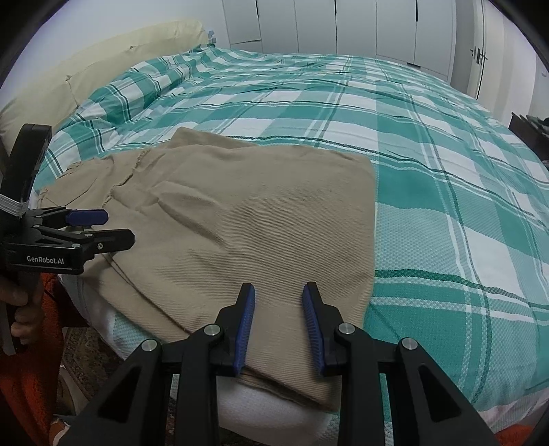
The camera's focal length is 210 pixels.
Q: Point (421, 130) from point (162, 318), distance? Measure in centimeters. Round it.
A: approx. 44 cm
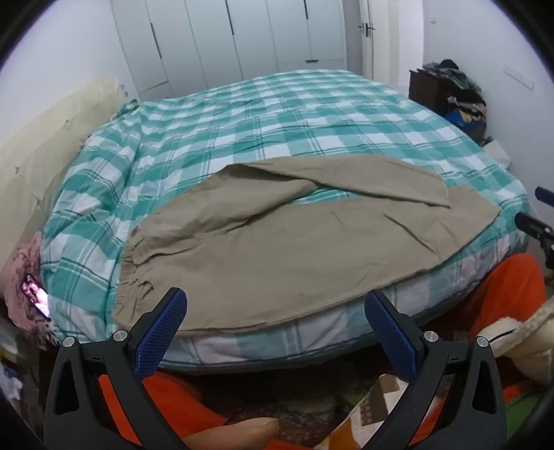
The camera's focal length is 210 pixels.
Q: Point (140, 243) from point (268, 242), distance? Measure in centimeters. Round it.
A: approx. 30 cm
